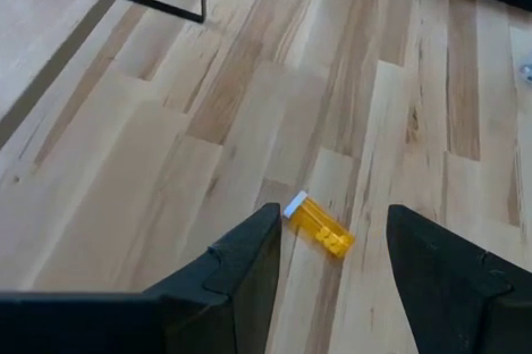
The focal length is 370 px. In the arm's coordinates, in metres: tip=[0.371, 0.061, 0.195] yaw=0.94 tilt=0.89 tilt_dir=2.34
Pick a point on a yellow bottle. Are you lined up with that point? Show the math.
Yellow bottle: at (303, 212)
Where the gripper would land if it went straight down: (268, 314)
Offset right in the picture ≈ 0.024 m
Offset up in the picture ≈ 0.079 m
Picture right, in the arm's axes = (cos(yaw), sin(yaw)) = (cos(0.94), sin(0.94)) = (0.590, 0.808)
Picture up, in the arm's axes = (-sin(yaw), cos(yaw)) = (-0.808, 0.590)
Move = offset right × picture right + offset up × picture up = 0.024 × (0.590, 0.808) + 0.079 × (-0.808, 0.590) = (-0.050, 0.066) m
Goal = tip + move = (0.371, 0.061) + (-0.050, 0.066) = (0.321, 0.127) m
Length of the move = √((-0.050)² + 0.066²) = 0.083 m
Lined up (within 0.02 m)? 0.083 ≥ 0.02, so no
